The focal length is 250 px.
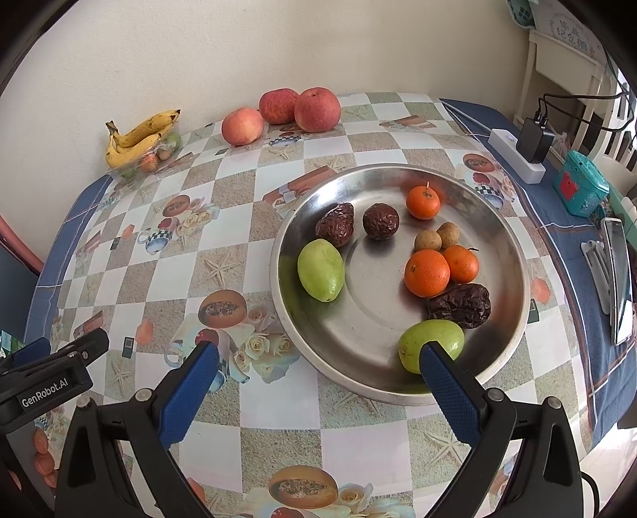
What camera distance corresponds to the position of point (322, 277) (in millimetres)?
192

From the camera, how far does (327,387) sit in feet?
0.591

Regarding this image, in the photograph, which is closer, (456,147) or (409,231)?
(409,231)

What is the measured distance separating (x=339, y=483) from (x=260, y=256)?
8.92 inches

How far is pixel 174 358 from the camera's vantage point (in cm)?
20.4

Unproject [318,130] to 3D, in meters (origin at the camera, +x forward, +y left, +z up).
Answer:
(0.347, -0.002, 0.232)

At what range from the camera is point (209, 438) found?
0.164m

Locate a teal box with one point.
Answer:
[581,183]

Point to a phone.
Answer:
[619, 275]

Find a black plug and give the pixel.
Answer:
(535,141)

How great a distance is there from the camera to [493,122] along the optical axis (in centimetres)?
35.3

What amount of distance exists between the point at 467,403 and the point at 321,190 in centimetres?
22.5

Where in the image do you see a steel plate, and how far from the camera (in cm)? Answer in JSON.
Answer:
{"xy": [514, 255], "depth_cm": 17.9}

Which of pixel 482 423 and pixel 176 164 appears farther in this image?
pixel 176 164

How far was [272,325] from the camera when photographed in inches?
8.32

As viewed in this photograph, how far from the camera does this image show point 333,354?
179mm

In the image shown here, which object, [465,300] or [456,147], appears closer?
[465,300]

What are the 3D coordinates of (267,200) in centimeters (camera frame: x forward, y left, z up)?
(28.9, 6.2, 9.1)

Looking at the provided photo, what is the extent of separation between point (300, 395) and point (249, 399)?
4.4 centimetres

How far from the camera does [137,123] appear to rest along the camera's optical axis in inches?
15.84

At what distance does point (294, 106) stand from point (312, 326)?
1.251 ft
